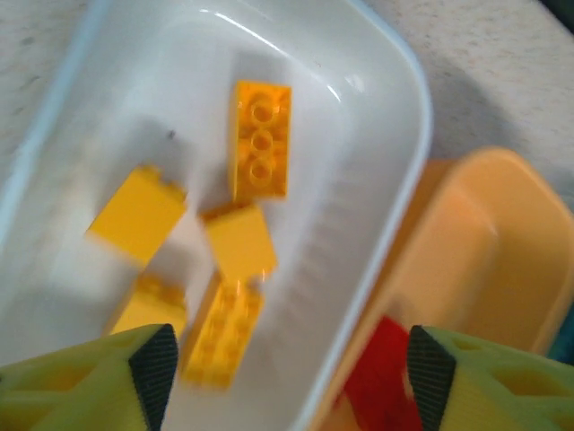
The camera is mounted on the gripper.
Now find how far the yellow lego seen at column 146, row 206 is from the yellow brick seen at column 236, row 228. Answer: Measured in 3D, the distance from the yellow brick seen at column 236, row 228 to the yellow lego seen at column 146, row 206 is 1.8 in.
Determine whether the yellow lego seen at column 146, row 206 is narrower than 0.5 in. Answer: Nope
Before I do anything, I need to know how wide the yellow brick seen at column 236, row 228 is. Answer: Edge to edge, the yellow brick seen at column 236, row 228 spans 1.2 in.
